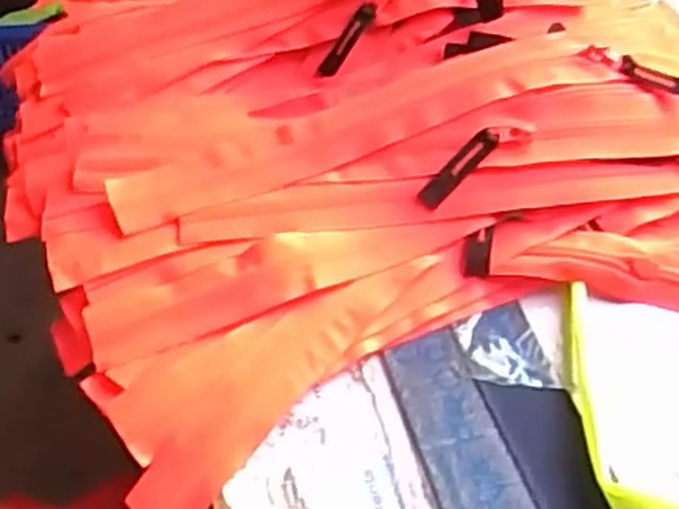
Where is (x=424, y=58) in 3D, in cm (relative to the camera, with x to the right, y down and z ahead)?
(4.6, -10.8, 48.0)

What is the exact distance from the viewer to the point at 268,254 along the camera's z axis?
421mm

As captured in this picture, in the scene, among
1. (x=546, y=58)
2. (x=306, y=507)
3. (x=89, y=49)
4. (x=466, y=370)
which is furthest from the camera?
(x=89, y=49)

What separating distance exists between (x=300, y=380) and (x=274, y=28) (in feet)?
0.675

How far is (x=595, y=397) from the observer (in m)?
0.428

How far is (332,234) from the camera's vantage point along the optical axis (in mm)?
435

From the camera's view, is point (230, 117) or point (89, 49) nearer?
point (230, 117)

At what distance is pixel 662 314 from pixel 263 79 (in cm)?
23.7

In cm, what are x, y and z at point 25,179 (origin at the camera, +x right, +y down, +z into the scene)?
(-17.4, -4.1, 46.8)

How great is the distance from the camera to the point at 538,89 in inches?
17.92

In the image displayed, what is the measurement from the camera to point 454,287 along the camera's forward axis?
441 mm

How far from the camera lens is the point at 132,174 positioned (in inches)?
17.59

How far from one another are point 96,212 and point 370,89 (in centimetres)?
16.0

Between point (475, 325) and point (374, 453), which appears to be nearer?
point (374, 453)

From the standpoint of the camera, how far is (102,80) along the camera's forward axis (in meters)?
0.494

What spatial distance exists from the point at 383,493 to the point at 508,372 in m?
0.085

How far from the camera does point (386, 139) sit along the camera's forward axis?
0.454 meters

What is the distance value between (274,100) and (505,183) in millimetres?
131

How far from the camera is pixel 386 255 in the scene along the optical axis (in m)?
0.436

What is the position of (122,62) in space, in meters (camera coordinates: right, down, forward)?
(-0.128, -0.114, 0.499)

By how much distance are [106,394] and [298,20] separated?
0.233 m

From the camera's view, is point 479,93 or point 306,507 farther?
point 479,93

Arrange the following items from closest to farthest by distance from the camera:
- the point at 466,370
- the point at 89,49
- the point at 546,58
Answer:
1. the point at 466,370
2. the point at 546,58
3. the point at 89,49
